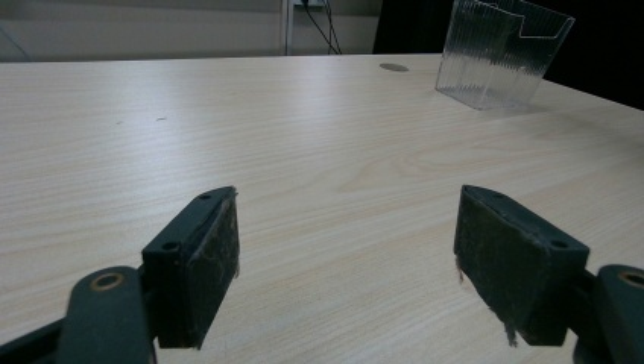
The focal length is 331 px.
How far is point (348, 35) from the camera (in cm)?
168.8
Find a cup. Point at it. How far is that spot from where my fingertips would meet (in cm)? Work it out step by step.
Where the fingertips would meet: at (350, 204), depth ≈ 11.4 cm
Cup: at (502, 51), depth ≈ 36.7 cm
Forward = object depth − fingertip depth = 36.7 − 11.4 = 25.3 cm
Right of the fingertips ≈ 19.2 cm
Down from the fingertips ≈ -15.5 cm
Straight-line distance = √(forward² + right² + down²) = √(25.3² + 19.2² + (-15.5)²) = 35.3 cm
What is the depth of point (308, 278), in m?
0.162
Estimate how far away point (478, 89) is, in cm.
40.3
